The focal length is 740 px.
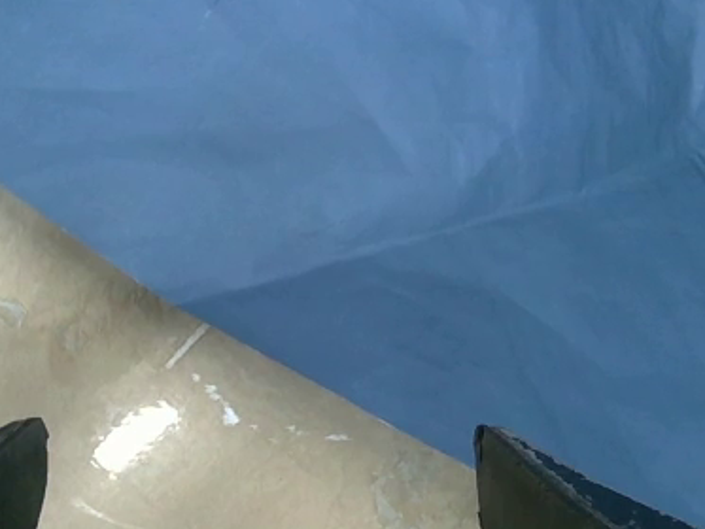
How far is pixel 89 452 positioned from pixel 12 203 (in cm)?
9.0

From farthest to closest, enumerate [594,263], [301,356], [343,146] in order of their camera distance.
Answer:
1. [594,263]
2. [343,146]
3. [301,356]

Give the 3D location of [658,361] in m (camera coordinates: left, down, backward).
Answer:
(-0.113, 0.036, -0.279)

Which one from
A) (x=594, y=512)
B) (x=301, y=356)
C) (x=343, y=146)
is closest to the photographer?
(x=594, y=512)

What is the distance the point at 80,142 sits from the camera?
215 mm

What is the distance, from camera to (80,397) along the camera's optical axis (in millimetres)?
248

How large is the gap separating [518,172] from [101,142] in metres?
0.153

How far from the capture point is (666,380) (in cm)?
27.7

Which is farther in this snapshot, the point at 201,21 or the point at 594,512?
the point at 201,21

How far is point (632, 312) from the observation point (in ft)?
0.937

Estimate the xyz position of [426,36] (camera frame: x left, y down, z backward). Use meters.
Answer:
(-0.026, -0.080, -0.270)

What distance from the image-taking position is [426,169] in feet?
0.878

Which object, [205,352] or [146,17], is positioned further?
[205,352]

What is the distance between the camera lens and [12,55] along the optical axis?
21.2 cm

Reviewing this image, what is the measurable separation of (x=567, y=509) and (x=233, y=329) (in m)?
0.141

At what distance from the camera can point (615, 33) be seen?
31.0cm

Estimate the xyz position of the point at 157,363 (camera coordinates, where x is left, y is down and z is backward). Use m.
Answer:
(0.070, 0.035, -0.257)

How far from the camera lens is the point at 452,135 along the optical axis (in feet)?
0.897

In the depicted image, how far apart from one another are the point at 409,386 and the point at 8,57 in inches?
6.16

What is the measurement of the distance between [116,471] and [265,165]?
4.75 inches

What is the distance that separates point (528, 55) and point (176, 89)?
0.137 metres

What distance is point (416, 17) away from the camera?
10.59 inches

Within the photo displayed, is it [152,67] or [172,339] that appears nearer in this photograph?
[152,67]
